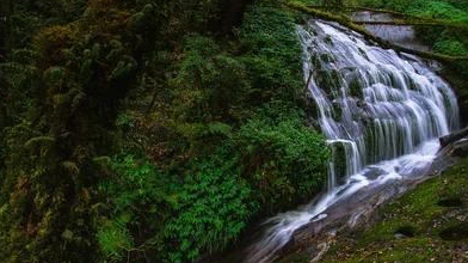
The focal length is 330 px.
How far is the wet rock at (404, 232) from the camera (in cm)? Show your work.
Edge pixels: (393, 232), (414, 231)
True size ~ 30.3 cm
Size in the image = sqrt((414 - 393)**2 + (232 - 231)**2) = 21 px
Distance = focal length * true size / size in the image = 330 * 30.3 / 21 = 476.1 cm
